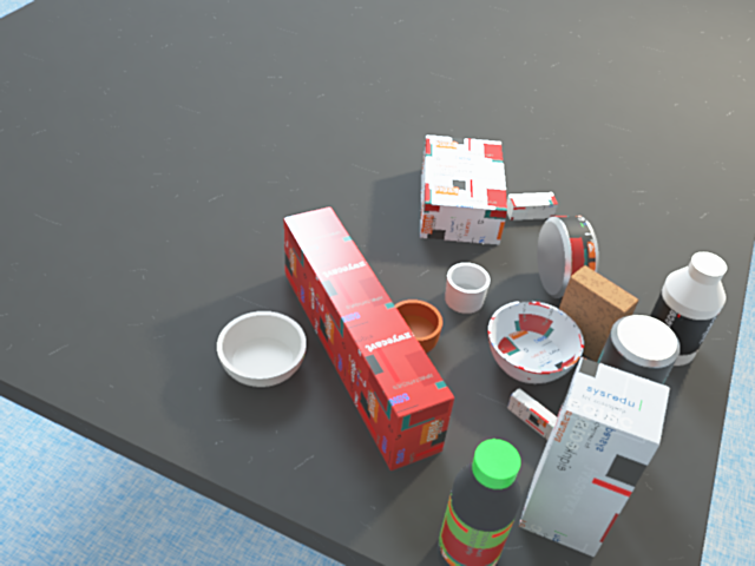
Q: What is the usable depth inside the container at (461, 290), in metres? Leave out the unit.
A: 0.026
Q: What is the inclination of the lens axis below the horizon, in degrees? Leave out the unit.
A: 45
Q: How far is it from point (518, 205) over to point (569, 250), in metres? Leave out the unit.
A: 0.147
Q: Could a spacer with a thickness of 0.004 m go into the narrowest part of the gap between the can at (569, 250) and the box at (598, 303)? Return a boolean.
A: True
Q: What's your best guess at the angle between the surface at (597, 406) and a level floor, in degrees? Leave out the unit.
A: 0
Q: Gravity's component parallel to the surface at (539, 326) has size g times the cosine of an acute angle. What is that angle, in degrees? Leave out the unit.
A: 29
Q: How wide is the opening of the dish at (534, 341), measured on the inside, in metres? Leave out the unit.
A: 0.086
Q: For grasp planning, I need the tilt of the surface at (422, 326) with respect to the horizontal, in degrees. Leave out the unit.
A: 1
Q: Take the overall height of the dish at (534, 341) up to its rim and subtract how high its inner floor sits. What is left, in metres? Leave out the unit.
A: 0.030
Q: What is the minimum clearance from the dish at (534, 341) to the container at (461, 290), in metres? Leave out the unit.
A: 0.033
